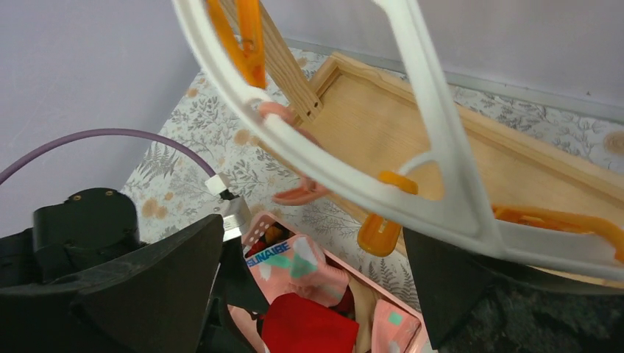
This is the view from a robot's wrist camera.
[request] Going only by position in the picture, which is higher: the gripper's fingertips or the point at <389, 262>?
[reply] The gripper's fingertips
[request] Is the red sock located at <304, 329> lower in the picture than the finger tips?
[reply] Yes
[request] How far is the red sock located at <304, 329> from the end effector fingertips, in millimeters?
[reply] About 320 mm
